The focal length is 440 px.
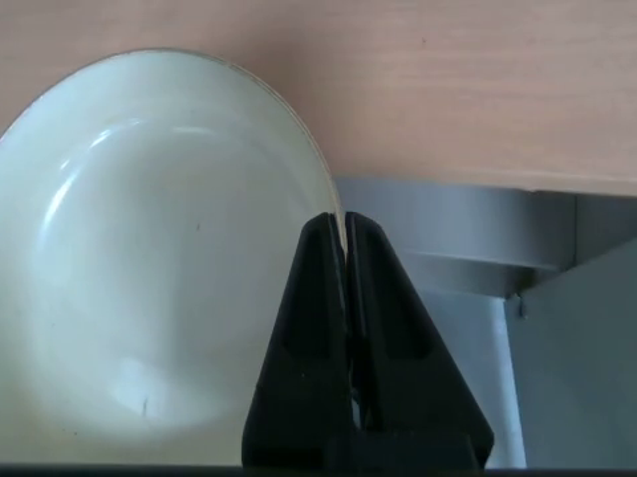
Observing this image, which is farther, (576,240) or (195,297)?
(576,240)

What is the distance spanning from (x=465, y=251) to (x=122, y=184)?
0.453 metres

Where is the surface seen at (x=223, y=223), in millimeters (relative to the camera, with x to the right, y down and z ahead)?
(-32, -5, 147)

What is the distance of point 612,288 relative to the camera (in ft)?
1.221

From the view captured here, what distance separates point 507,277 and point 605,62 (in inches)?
23.71

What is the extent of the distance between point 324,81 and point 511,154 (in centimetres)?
9.0

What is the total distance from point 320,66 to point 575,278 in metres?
0.379

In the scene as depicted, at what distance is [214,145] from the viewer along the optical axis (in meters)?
0.145

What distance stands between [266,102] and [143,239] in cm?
6.6

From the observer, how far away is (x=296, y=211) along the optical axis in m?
0.138

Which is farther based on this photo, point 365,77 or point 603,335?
point 603,335

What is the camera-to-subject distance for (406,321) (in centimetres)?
8.6

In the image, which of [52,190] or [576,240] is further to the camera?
[576,240]

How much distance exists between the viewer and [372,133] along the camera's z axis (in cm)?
19.4

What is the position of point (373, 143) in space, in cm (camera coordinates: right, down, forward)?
(2.4, -4.2, 19.3)

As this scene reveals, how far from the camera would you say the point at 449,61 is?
0.648 feet

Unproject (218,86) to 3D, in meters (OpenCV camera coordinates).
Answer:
(-0.031, -0.047, 0.135)

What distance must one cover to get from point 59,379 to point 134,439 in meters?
0.034

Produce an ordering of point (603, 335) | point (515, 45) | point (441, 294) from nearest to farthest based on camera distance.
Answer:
point (515, 45) → point (603, 335) → point (441, 294)

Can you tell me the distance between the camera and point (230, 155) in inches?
5.69

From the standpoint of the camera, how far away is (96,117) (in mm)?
146

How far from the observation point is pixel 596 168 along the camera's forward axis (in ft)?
0.576

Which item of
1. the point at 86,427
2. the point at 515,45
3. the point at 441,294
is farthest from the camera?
the point at 441,294
